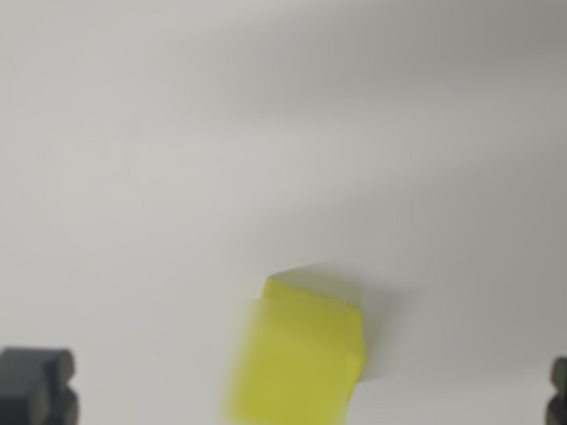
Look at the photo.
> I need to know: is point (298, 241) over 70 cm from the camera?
no
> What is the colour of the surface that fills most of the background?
Light grey
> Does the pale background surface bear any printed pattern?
No, the surface is plain, with only soft shadows falling across it.
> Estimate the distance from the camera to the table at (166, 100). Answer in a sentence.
From the lens, the table at (166, 100) is about 30.5 cm away.
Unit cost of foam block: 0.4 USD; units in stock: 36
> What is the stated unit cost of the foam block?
The stated unit cost of the foam block is 0.4 USD.
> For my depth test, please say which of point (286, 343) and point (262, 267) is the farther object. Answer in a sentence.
Comparing how far point (286, 343) and point (262, 267) are from the camera, the farther is point (262, 267).
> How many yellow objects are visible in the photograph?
One
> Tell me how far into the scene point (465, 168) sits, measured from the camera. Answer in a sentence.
Relative to the camera, point (465, 168) sits at a depth of 30.3 cm.
